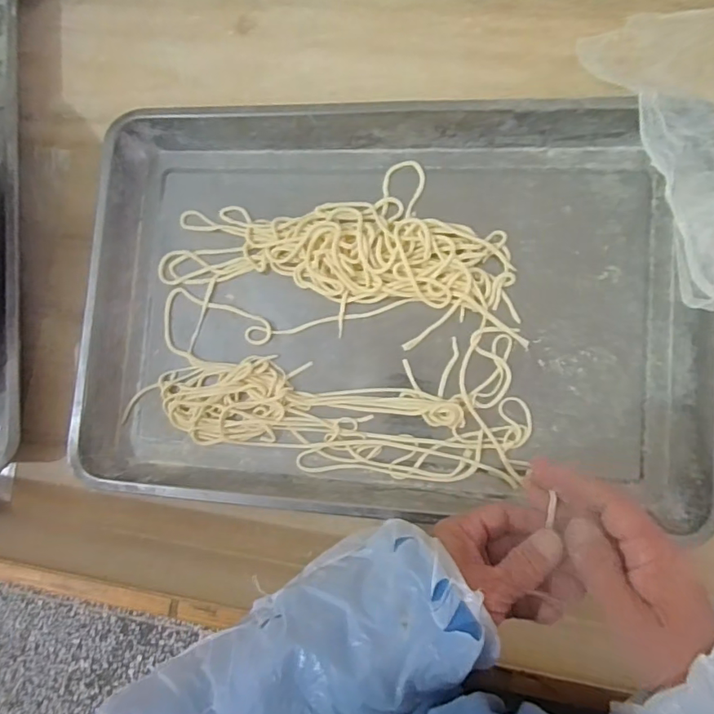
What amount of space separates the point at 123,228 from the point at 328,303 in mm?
237

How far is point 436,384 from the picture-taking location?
0.500 metres

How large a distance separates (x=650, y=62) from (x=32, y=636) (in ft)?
5.583

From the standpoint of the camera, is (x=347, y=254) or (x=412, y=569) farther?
(x=347, y=254)

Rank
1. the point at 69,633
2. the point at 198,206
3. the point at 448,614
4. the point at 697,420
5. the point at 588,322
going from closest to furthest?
1. the point at 448,614
2. the point at 697,420
3. the point at 588,322
4. the point at 198,206
5. the point at 69,633

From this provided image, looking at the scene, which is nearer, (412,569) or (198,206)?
(412,569)

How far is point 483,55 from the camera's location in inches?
21.45

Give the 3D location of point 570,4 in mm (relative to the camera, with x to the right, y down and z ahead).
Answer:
(216, -359, 540)

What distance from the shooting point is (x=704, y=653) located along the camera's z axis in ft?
0.816

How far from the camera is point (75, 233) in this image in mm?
570

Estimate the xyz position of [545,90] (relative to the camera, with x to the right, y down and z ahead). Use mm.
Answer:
(189, -269, 531)

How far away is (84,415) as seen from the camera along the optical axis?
0.487 metres

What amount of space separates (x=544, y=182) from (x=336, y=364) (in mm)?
273

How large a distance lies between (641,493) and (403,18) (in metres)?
0.527

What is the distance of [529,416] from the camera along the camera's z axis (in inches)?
19.30

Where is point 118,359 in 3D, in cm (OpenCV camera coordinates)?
(-25.7, 0.3, 52.4)

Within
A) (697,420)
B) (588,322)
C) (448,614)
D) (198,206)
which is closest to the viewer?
(448,614)

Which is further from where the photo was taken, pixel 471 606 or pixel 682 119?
pixel 682 119

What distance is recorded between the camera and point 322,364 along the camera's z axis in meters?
0.518

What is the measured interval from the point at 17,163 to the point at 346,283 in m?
0.393

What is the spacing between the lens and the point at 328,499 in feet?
1.474

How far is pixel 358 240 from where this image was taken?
507 mm

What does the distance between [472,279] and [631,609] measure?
310 millimetres
